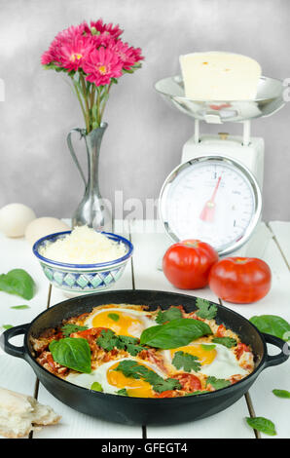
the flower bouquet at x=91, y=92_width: 0.15 m
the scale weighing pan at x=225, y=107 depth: 1.31 m
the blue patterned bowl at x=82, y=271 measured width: 0.11 m
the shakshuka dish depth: 1.09 m
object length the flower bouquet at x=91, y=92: 0.30 m
